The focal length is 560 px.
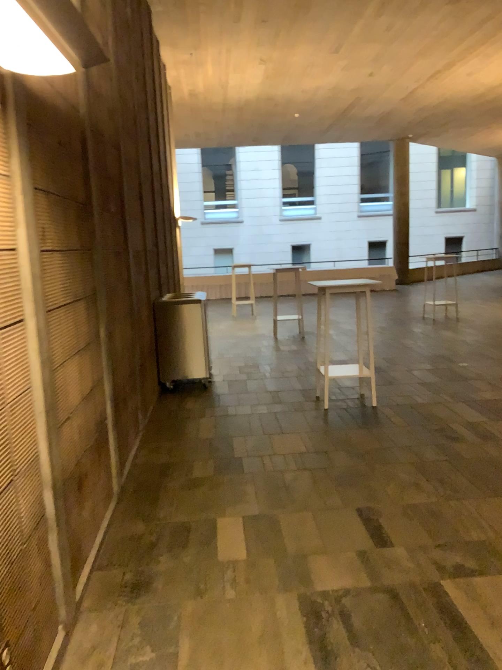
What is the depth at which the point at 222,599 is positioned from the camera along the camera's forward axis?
2488 mm

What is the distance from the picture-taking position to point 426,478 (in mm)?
3588

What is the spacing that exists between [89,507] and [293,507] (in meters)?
1.17

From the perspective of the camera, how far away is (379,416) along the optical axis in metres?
4.88

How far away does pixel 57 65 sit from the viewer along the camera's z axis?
164 centimetres

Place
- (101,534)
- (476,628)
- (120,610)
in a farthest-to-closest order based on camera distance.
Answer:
(101,534) > (120,610) > (476,628)

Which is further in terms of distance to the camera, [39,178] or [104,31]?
[39,178]

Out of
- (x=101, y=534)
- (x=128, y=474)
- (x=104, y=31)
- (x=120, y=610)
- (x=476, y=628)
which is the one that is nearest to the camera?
(x=104, y=31)

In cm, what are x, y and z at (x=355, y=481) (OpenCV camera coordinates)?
(69, 100, 362)

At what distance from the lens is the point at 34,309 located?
2041 millimetres

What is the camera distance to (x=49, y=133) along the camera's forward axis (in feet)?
8.11

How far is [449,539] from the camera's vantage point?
113 inches

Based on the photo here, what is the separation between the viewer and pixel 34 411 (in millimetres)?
2006

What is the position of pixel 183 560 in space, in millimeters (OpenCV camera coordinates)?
(-337, 1171, 2818)

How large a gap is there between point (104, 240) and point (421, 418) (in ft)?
9.70

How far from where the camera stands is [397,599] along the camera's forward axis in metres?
2.43

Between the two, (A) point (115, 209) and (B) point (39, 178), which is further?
(A) point (115, 209)

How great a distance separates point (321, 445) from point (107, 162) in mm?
2576

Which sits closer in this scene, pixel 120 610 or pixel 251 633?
pixel 251 633

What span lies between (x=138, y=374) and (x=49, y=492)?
2.68 metres

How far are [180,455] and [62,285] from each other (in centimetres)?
209

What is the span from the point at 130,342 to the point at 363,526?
2384 mm

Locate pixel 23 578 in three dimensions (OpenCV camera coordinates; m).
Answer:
(-0.77, 0.85, 1.89)
